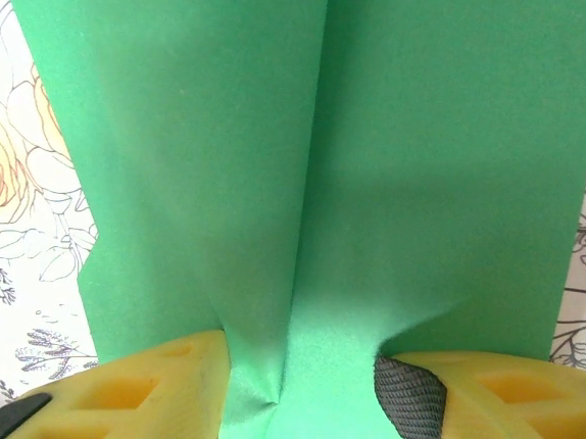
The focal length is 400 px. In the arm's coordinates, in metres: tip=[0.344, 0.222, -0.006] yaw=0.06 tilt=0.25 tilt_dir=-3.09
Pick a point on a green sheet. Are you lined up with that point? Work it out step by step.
Green sheet: pixel (445, 82)
Spot straight below the gripper: (323, 345)
Gap right in the image ≈ 0.020 m
Gap up in the image ≈ 0.061 m
Image right, in the arm's axes = (cos(yaw), sin(yaw)) = (cos(0.06), sin(0.06)) = (0.998, 0.060)
Image up, in the arm's axes = (-sin(yaw), cos(yaw)) = (-0.060, 0.998)
Move = gap right × image right + gap up × image up = 0.020 × (0.998, 0.060) + 0.061 × (-0.060, 0.998) = (0.016, 0.062) m
Goal = tip + move = (0.344, 0.222) + (0.016, 0.062) = (0.360, 0.284) m
Distance to move = √(0.016² + 0.062²) = 0.064 m
Lined up (within 0.02 m)? 0.064 ≥ 0.02, so no
